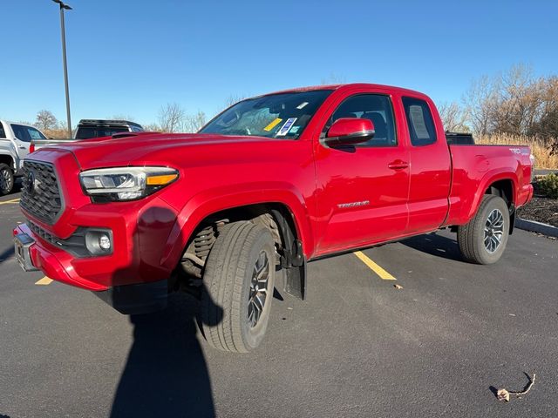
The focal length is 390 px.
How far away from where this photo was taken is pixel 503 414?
88.7 inches

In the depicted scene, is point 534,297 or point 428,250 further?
point 428,250

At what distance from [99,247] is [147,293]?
372mm

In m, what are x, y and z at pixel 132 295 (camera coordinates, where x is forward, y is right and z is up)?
(2.28, -0.85, -0.50)

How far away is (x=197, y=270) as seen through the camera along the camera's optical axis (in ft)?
9.40

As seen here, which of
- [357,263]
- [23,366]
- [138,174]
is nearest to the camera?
[138,174]

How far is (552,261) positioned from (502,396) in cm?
382

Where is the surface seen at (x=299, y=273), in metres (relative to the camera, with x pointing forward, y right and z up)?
(3.10, 0.16, -0.51)

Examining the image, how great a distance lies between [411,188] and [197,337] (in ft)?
7.96

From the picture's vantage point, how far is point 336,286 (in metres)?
4.26

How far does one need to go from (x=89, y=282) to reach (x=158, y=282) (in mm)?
398

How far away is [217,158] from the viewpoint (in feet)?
8.25

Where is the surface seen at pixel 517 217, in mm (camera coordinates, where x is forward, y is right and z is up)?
(8180, 4939, -172)

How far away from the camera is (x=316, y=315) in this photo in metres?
3.51

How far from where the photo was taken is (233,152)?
2.62 metres

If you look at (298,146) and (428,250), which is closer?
(298,146)

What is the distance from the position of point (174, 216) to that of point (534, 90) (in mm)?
43969

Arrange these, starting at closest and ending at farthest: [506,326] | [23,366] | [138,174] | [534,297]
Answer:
1. [138,174]
2. [23,366]
3. [506,326]
4. [534,297]

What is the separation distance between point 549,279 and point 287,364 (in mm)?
3661

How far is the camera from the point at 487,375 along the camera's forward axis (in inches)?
104

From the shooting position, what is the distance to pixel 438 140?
168 inches

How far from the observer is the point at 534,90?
3697cm

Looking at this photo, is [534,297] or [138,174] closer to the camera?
[138,174]
